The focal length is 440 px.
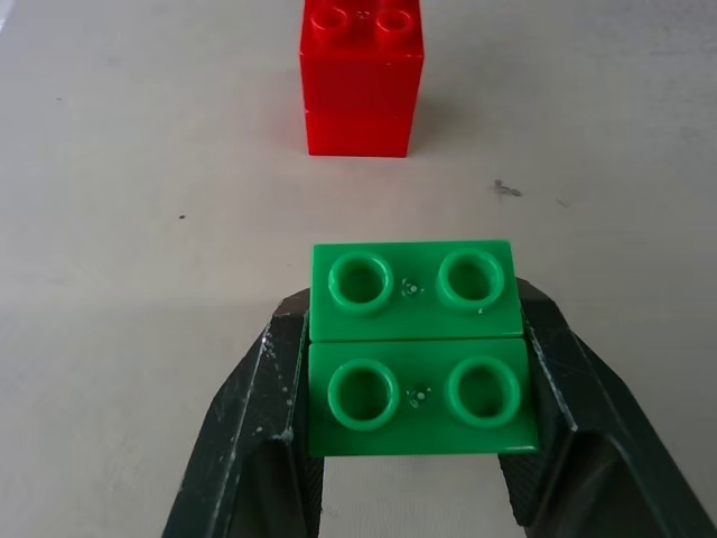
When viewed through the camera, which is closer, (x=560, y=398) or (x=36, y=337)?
(x=560, y=398)

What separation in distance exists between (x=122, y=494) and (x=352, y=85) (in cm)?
11.7

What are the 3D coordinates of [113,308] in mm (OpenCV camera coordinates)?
(-67, 10, 119)

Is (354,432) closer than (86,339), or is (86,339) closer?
(354,432)

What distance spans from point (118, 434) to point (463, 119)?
13.6 cm

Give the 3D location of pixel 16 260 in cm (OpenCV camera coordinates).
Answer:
(-9.8, -0.3, 12.5)

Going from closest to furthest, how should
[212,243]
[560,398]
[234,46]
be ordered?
[560,398]
[212,243]
[234,46]

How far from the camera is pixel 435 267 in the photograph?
7.5 cm

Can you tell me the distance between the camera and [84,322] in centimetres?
11.8

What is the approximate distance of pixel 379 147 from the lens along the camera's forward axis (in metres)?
0.14

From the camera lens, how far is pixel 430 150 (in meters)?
0.14

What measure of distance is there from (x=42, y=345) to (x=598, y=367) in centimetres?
13.0

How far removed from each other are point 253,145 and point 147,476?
0.323 feet

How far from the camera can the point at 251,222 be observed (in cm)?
13.0

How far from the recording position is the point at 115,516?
0.332ft

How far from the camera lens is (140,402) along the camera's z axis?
110mm

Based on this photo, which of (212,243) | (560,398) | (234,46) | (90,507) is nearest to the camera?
(560,398)

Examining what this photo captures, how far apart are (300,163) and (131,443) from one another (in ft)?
0.30

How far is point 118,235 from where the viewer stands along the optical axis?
12.8 cm

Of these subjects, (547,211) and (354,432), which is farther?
(547,211)

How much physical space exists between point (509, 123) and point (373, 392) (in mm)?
112

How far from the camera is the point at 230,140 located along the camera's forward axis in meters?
0.14

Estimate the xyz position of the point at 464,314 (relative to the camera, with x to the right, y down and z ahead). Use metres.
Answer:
(0.017, 0.007, 0.072)
